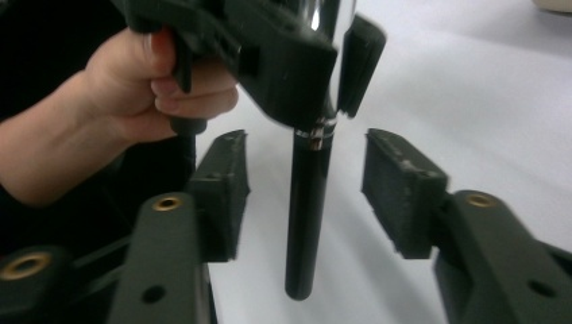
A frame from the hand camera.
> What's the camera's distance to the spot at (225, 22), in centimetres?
8.2cm
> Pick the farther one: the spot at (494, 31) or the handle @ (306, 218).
the spot at (494, 31)
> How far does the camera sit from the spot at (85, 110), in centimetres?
18.8cm
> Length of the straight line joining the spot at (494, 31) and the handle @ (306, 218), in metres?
0.223m
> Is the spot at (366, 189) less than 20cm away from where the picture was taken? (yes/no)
yes
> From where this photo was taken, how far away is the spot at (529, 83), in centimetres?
17.4cm
